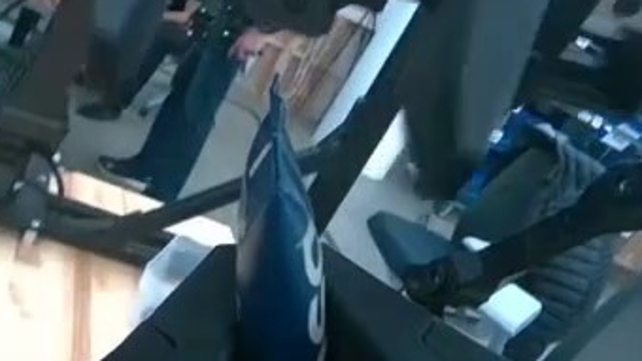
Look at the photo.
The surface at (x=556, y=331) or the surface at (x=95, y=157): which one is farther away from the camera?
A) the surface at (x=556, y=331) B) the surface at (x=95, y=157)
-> B
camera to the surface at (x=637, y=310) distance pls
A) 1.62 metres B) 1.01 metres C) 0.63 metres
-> A
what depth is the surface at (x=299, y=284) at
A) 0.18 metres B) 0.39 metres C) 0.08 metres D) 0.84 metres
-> C
